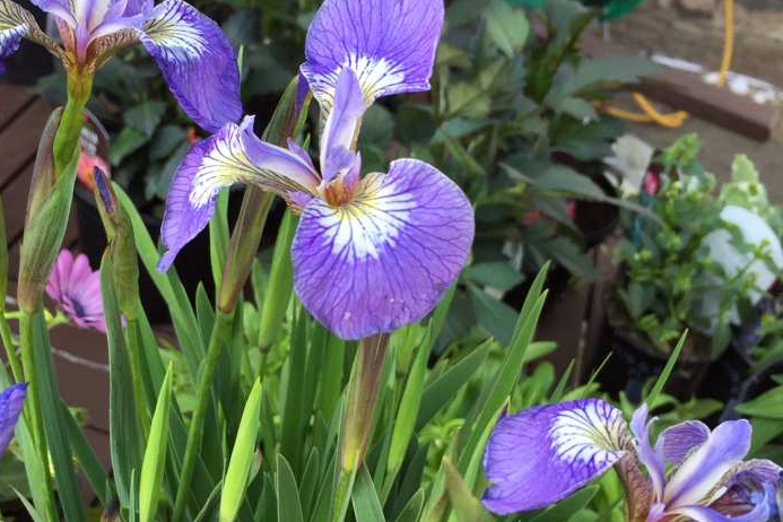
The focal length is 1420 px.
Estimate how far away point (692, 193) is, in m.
1.015
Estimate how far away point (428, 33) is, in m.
0.548
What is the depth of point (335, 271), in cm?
48.9
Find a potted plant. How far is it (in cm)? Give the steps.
Position in the image: (522, 144)
Edge pixels: (509, 330), (515, 8)
Size in pixels = sqrt((515 - 509)**2 + (330 - 8)**2) = 322 px
Real size ~ 22.3 cm
Depth = focal length * real size / size in pixels = 1420 * 22.3 / 322 = 98.3 cm
